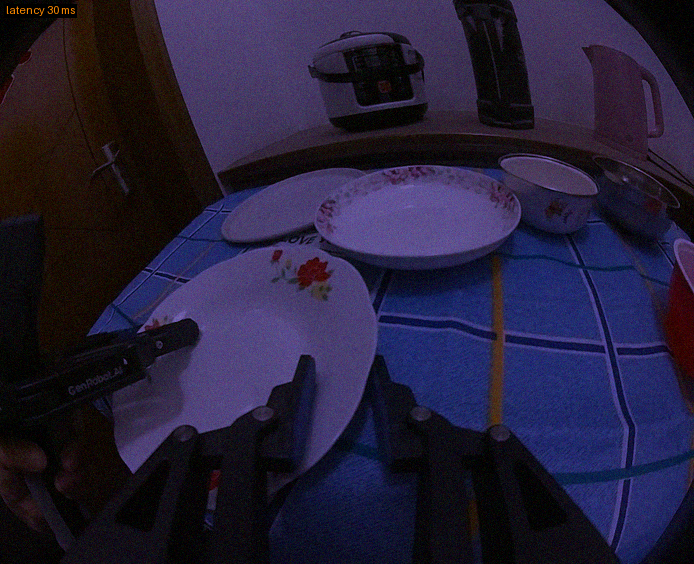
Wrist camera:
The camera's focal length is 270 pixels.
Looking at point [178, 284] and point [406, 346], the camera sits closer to point [406, 346].
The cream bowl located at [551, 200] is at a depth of 147 mm.
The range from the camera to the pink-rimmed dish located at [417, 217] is 229 mm.
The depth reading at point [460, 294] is 155 mm.
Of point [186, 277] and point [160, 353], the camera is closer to point [160, 353].
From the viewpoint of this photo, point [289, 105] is 682 mm away.
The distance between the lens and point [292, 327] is 164 mm.
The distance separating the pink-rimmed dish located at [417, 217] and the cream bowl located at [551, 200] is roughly 124 mm.
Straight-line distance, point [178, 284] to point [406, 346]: 253 mm.
